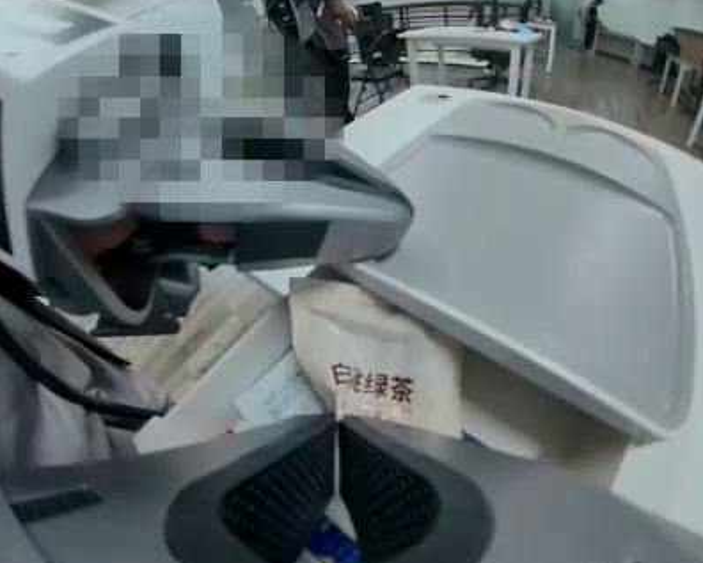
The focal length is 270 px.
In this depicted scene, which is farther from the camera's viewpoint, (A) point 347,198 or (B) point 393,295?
(B) point 393,295

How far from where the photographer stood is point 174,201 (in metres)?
0.060

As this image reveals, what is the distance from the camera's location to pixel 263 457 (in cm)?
6.9

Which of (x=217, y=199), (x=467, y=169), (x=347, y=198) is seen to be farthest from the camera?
(x=467, y=169)

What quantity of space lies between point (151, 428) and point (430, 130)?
0.269 m

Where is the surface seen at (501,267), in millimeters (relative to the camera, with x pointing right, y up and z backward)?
(65, 6, -108)

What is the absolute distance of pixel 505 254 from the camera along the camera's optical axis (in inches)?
4.37

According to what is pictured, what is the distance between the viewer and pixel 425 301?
105 mm

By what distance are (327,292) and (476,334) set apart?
0.227 feet

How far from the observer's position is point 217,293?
49.87 inches

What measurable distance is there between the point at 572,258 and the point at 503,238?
0.033 metres

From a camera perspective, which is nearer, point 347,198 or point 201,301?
point 347,198

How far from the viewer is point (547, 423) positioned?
0.370ft

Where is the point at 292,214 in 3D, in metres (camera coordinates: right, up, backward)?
(-0.018, 0.020, -0.079)

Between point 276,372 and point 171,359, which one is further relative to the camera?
point 171,359

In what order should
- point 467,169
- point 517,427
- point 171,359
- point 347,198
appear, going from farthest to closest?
point 171,359
point 467,169
point 517,427
point 347,198

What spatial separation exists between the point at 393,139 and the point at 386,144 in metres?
0.020

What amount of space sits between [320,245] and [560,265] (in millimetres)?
103

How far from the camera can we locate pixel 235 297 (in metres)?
1.233

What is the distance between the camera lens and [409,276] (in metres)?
0.115

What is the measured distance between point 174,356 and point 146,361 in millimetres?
183

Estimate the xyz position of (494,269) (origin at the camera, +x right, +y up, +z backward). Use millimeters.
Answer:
(61, 5, -108)

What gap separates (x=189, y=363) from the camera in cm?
105.4
